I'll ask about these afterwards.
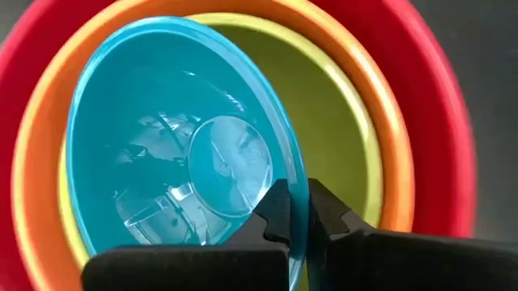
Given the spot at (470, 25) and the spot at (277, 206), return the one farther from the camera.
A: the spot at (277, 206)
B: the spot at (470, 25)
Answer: B
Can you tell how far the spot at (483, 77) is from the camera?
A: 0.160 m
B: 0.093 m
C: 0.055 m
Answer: A
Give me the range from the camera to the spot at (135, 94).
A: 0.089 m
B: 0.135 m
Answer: B
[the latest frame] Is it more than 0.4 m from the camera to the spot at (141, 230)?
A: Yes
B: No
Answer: B
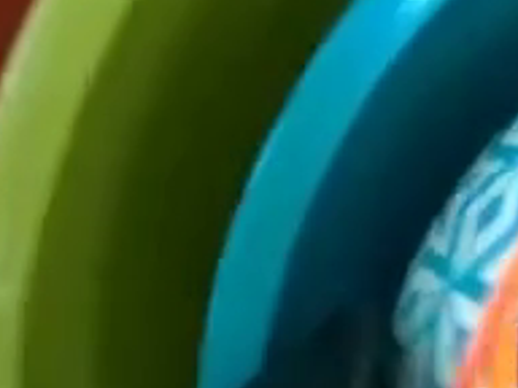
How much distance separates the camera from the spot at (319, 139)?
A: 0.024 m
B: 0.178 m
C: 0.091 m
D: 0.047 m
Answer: C
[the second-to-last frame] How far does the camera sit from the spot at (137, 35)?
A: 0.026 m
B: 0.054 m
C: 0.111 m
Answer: C
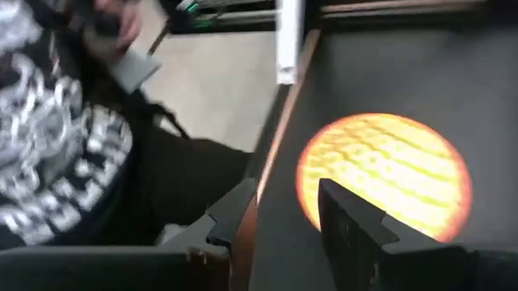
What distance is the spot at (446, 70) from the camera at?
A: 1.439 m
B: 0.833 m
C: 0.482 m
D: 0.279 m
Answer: D
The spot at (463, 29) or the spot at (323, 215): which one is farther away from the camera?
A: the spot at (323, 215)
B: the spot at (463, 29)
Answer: B
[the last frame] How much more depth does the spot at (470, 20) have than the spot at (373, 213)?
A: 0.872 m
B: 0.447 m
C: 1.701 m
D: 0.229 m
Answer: D
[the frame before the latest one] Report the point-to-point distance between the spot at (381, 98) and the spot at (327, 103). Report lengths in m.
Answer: 0.006 m
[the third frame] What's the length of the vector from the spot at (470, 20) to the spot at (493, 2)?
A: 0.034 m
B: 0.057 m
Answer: A
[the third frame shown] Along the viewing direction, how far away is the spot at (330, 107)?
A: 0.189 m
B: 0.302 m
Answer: B
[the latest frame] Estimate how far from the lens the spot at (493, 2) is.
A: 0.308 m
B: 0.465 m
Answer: A
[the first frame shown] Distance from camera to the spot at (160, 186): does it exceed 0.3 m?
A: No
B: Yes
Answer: A
